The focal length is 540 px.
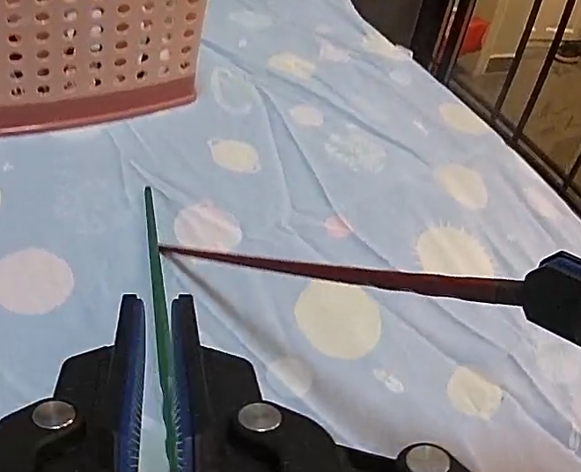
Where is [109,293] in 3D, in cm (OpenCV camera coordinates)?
(-9.6, 3.2, 28.1)

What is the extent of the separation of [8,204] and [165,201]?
0.101 metres

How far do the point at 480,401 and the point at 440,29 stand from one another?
1.110 m

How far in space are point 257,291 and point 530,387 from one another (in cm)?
18.1

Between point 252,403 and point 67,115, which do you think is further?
point 67,115

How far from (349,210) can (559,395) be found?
7.61 inches

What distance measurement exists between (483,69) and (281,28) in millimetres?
836

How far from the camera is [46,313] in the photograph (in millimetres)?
259

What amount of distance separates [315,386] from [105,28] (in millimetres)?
265

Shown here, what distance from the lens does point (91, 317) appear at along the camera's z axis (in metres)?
0.267

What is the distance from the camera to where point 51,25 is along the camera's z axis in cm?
30.9

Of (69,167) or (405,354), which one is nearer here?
(405,354)

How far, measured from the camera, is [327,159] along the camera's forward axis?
41.3 centimetres

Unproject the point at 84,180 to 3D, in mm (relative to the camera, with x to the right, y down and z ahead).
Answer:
(-134, -36, 335)

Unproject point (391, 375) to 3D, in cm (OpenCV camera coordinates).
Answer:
(5.8, 7.7, 29.1)

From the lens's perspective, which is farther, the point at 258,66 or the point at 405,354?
the point at 258,66

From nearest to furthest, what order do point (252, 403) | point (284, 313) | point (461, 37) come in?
point (252, 403) < point (284, 313) < point (461, 37)

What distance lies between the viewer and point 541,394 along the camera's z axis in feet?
0.987

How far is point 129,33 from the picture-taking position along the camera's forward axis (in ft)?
1.140

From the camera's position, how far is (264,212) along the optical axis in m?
0.355

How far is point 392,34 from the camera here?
119.8cm

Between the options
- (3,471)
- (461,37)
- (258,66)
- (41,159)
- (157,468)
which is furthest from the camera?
(461,37)

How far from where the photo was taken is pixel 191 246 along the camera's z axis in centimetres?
31.9
